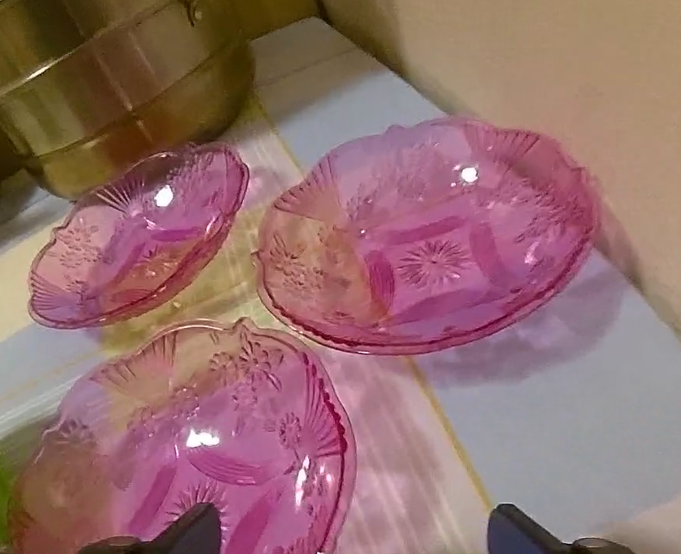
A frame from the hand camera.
Prompt: does point (244, 438) sit closer to the lens than point (56, 27) does
Answer yes or no.
Response: yes

Prompt: How far apart are point (382, 379) and point (163, 41) in real space, point to point in meters?
Response: ~0.324 m

Prompt: Camera distance of point (668, 530) in meters?
Response: ~0.190 m

